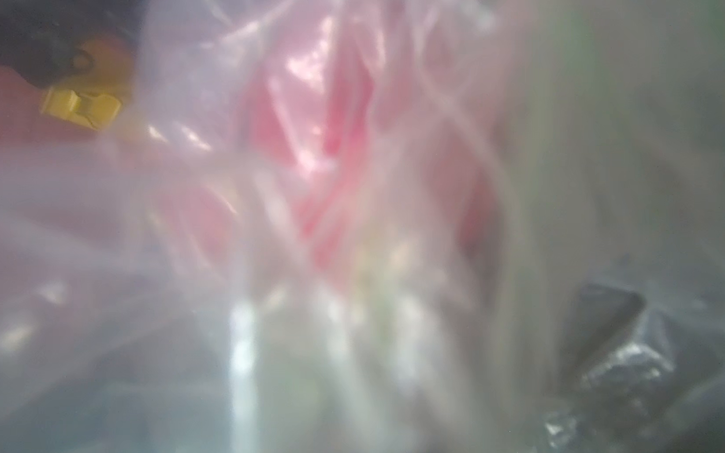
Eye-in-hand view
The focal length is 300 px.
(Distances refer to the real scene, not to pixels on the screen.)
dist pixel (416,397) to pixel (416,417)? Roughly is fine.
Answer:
0.08 m
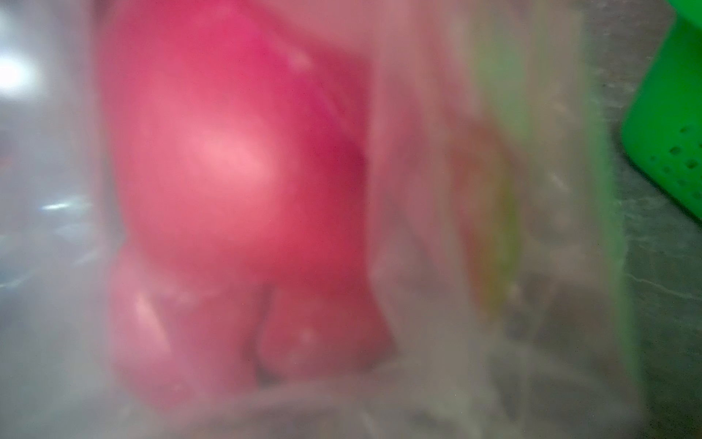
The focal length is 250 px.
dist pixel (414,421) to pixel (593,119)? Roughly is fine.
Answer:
0.20 m
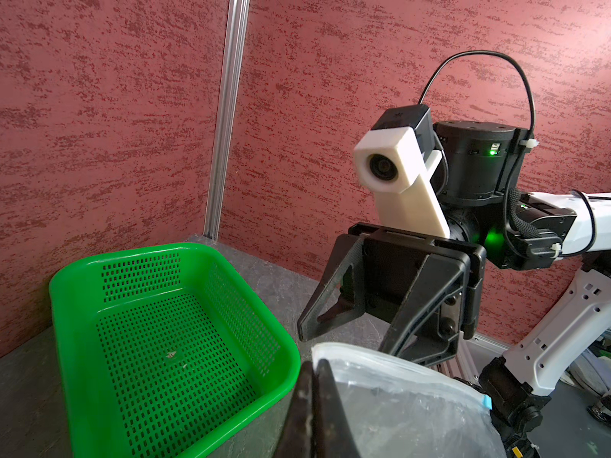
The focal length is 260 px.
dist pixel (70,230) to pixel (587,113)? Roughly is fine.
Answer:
1.02 m
